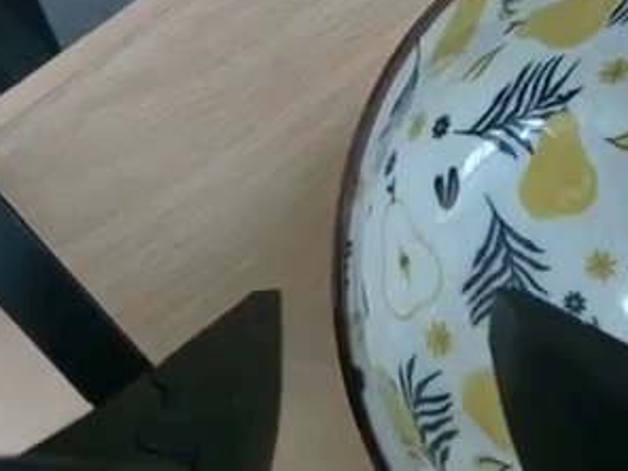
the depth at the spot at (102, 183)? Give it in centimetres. 14.5
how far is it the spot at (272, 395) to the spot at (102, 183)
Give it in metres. 0.072
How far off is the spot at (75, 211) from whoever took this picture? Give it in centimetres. 14.4
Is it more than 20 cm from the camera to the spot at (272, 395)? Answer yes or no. no
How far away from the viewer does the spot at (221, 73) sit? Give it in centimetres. 15.3
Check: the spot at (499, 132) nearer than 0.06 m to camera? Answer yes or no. no
